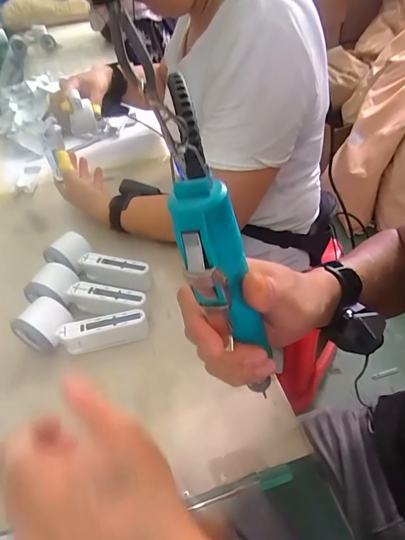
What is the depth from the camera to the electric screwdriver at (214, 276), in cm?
22.3
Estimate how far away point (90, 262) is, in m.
0.50
